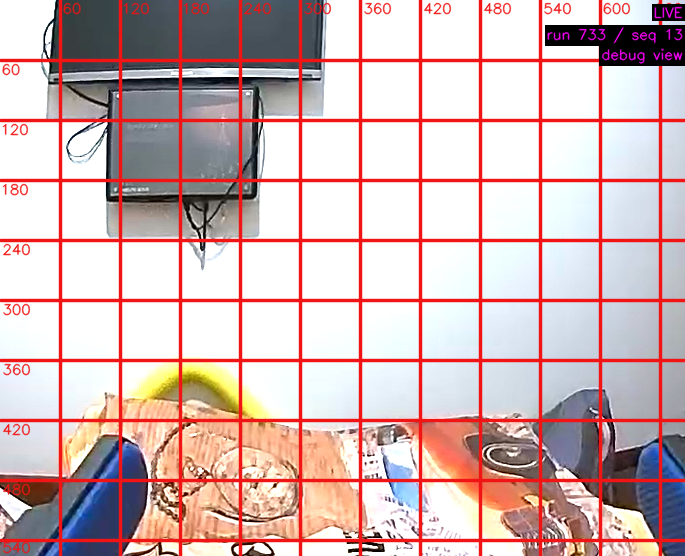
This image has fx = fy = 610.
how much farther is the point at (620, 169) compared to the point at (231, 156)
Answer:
0.30 m, approximately.
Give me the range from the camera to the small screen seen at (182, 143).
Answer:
It's 1.46 m away.
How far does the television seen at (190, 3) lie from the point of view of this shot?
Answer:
Somewhere near 1.42 m.
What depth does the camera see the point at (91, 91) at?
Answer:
The camera is 1.47 m from the point at (91, 91).
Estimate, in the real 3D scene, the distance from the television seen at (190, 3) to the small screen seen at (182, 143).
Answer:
That's roughly 0.37 m.
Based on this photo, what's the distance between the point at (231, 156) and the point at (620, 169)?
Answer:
About 1.21 m, straight-line.
